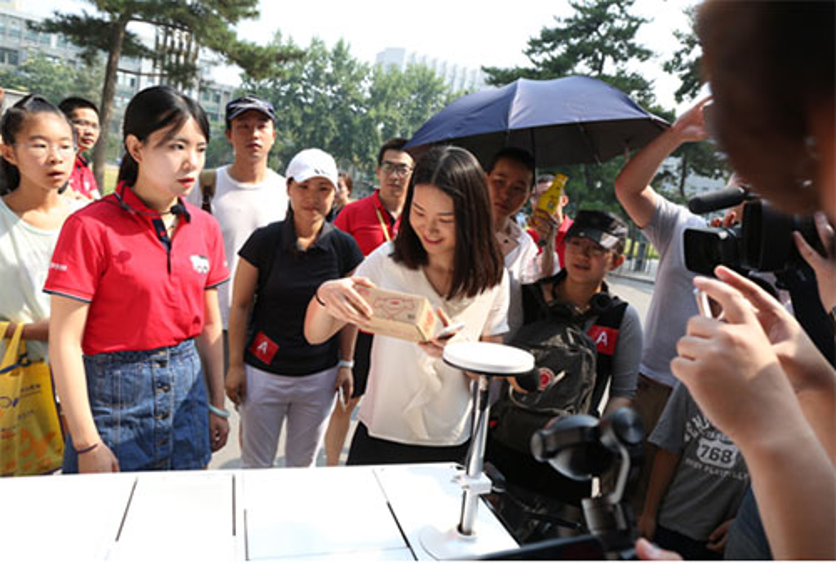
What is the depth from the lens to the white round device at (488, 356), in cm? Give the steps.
Edge pixels: (441, 355), (534, 363)
True size across the line of sight ≈ 19.0 cm
Size in the image = sqrt((534 - 441)^2 + (363 - 355)^2) = 93 px
Focal length ≈ 530 px
Distance from the camera = focal length * true size / size in the image = 530 * 19.0 / 93 = 108.3 cm
